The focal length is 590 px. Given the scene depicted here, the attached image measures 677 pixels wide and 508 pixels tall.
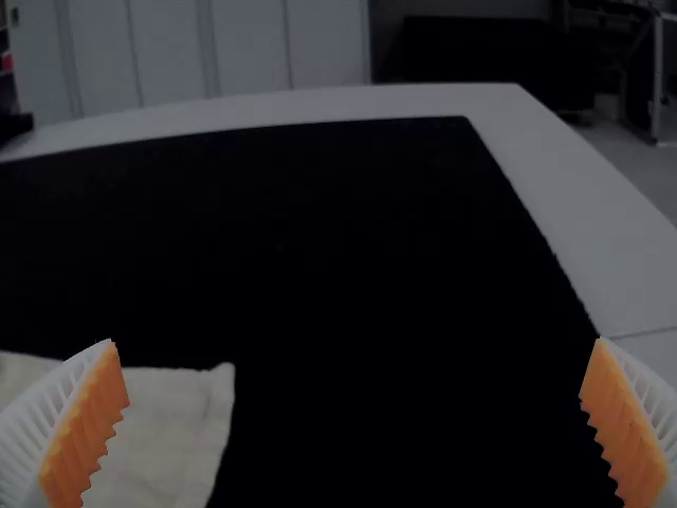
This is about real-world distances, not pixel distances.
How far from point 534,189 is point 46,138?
0.915 meters

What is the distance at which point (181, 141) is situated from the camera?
32.08 inches

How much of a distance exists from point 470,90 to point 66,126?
80.6cm

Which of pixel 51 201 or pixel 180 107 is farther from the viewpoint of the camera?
pixel 180 107

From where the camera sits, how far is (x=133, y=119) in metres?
1.015

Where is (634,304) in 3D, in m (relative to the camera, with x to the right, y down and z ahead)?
(0.237, 0.032, 0.427)

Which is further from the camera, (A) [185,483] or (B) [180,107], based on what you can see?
(B) [180,107]

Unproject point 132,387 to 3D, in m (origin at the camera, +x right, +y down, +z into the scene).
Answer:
(-0.149, 0.086, 0.376)

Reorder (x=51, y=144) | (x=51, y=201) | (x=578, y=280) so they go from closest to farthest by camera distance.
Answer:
(x=578, y=280)
(x=51, y=201)
(x=51, y=144)

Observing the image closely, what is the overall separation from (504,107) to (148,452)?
2.535ft

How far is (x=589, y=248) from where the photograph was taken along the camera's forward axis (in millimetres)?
505

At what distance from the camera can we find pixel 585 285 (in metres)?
0.456

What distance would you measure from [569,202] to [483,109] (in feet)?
1.118

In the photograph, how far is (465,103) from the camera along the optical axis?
35.79 inches

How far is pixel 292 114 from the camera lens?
0.901 meters

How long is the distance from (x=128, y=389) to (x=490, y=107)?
725 mm

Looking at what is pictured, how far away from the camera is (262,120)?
2.927 feet

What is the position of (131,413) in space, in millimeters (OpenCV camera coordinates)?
(-142, 98, 354)

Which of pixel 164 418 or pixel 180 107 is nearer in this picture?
pixel 164 418

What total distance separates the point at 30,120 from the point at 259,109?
0.526 m

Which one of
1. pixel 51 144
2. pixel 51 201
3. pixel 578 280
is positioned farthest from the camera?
pixel 51 144

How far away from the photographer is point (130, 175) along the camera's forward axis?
718 mm

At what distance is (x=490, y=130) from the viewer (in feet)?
2.580
